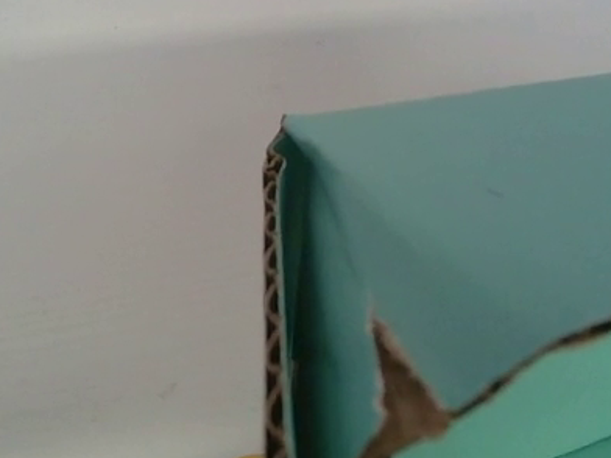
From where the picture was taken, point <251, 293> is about 234 mm away.
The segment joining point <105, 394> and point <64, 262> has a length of 52 mm.
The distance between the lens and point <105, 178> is 239 mm.
